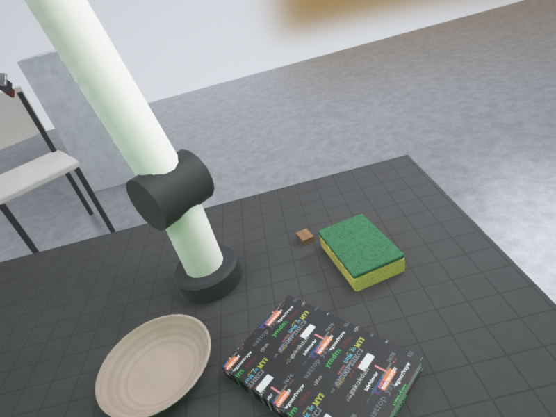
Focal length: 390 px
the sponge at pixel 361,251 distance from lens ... 51.6 centimeters
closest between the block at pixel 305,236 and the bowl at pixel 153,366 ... the bowl
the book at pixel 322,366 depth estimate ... 40.2 centimeters
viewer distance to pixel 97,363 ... 50.1 centimeters
